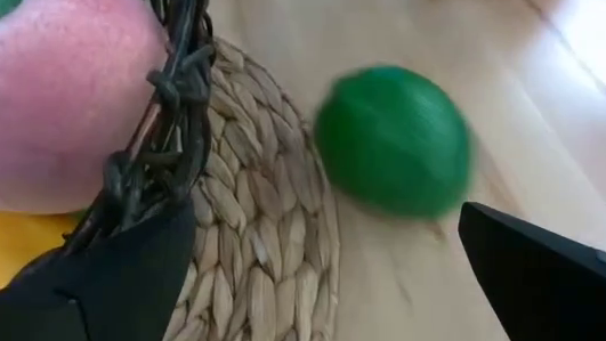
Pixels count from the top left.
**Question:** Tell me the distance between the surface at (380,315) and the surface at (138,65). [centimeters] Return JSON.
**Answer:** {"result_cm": 15.0}

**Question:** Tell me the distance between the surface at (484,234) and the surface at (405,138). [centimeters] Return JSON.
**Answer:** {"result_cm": 7.8}

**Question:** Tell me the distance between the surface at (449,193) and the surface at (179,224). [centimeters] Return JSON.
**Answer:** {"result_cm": 12.2}

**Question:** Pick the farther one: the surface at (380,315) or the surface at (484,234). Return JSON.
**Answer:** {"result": "surface at (380,315)"}

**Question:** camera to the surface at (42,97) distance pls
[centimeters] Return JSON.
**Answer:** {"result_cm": 9.5}

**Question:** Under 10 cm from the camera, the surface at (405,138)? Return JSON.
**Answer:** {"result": false}

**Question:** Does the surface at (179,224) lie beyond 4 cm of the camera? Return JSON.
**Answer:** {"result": true}

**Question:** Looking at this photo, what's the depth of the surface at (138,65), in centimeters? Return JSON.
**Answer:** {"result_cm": 10.4}

